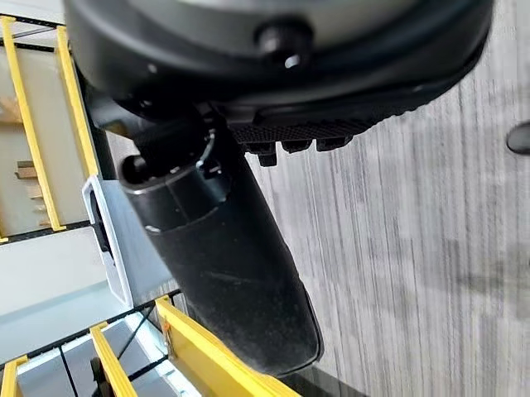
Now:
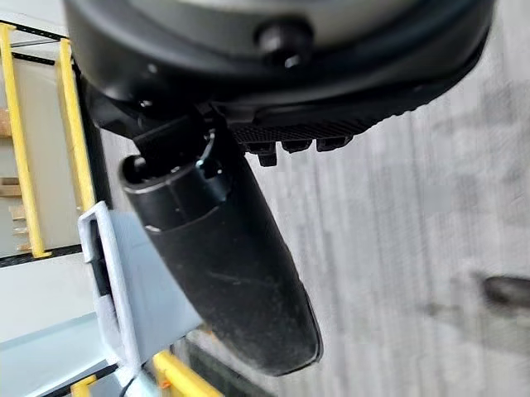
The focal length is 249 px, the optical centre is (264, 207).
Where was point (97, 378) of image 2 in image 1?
[108, 323]
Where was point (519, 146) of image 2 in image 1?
hidden
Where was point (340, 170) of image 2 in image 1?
hidden
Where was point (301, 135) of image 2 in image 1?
on the gripper
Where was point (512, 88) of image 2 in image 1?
hidden
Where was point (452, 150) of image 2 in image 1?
hidden
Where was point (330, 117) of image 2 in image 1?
on the gripper
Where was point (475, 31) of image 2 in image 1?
on the gripper
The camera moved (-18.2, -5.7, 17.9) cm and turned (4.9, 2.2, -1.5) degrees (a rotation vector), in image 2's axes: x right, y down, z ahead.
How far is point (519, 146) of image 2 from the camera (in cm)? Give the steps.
Same point in image 1: hidden, so can't triangulate
Depth ~ 44.3 cm
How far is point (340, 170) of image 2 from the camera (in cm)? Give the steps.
Same point in image 1: hidden, so can't triangulate
Depth ~ 68.2 cm
